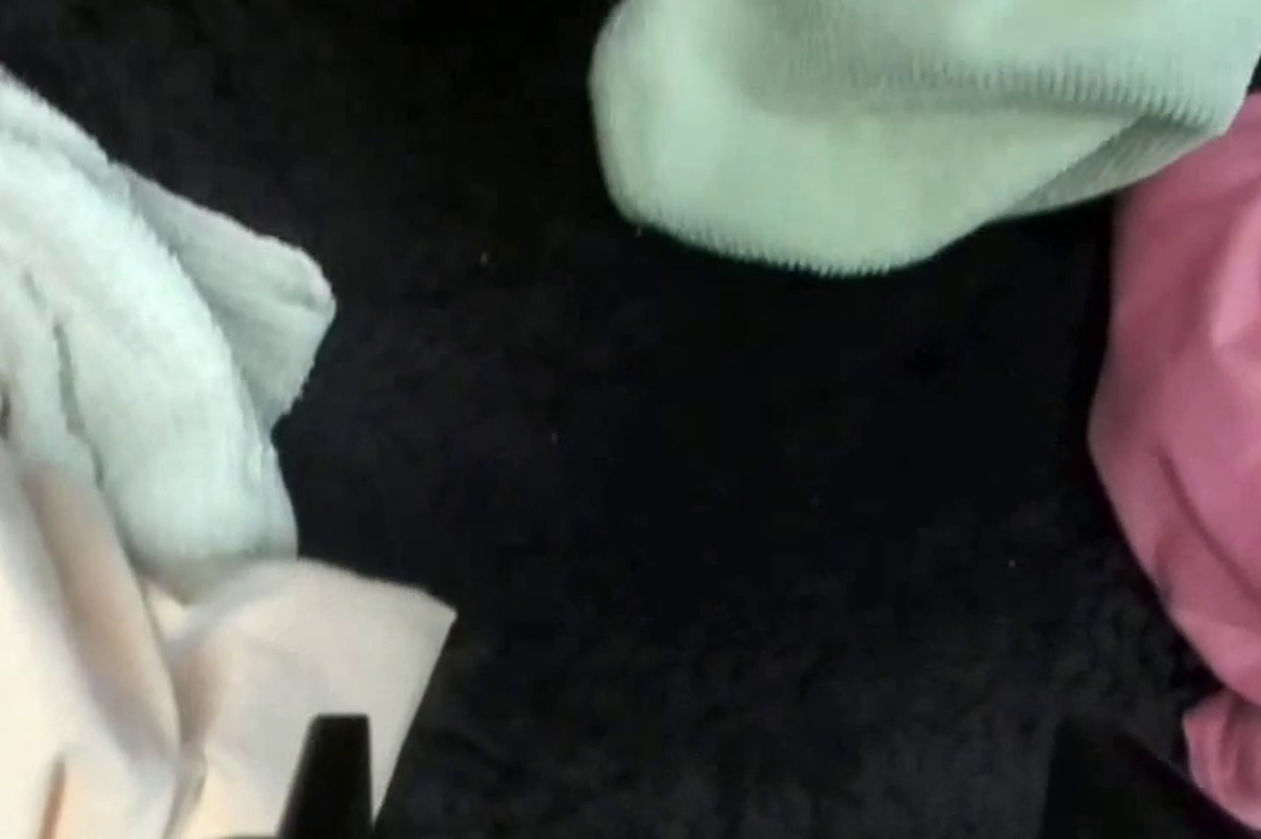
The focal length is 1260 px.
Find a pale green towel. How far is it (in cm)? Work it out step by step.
Location: (848, 105)
Endpoints: (596, 117), (1230, 117)
Apparent size = 1230 - 596 = 634 px
Physical size ≈ 12.2 cm
Depth = focal length × physical size / apparent size = 1260 × 12.2 / 634 = 24.2 cm
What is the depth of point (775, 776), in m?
0.34
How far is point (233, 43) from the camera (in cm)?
28.4
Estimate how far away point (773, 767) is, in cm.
34.4
